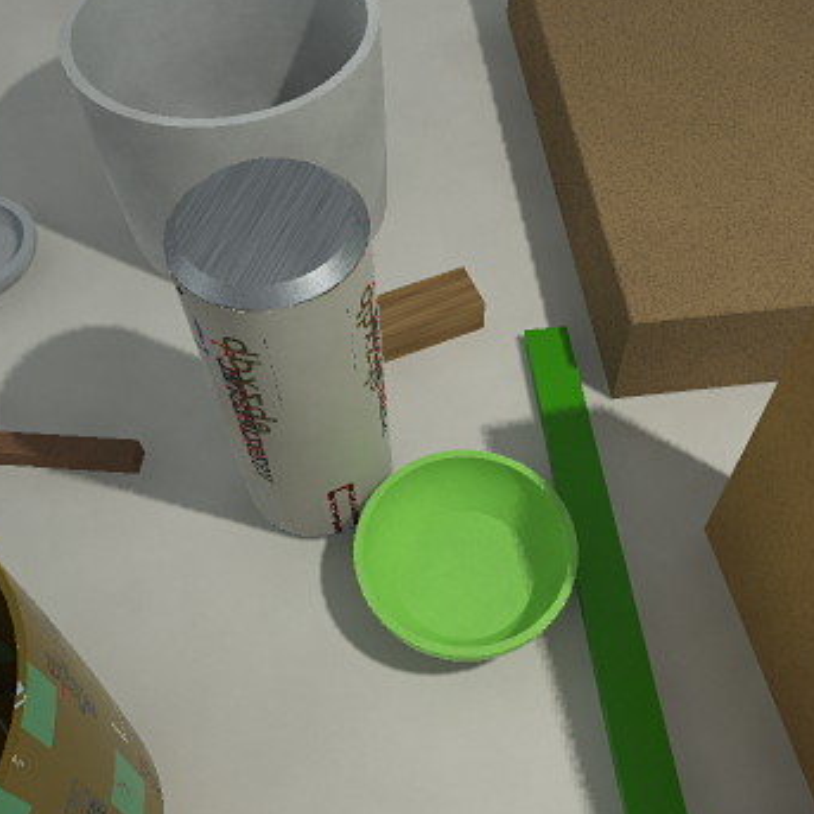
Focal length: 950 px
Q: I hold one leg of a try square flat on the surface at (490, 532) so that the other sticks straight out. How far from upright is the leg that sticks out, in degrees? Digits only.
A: 1
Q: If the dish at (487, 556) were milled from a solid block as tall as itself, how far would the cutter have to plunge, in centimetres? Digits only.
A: 2
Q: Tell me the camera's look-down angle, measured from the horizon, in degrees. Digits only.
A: 57
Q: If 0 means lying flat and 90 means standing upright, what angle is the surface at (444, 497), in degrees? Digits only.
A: 53
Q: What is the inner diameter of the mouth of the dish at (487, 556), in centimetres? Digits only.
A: 7
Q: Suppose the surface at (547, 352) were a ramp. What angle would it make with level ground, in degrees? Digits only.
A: 0
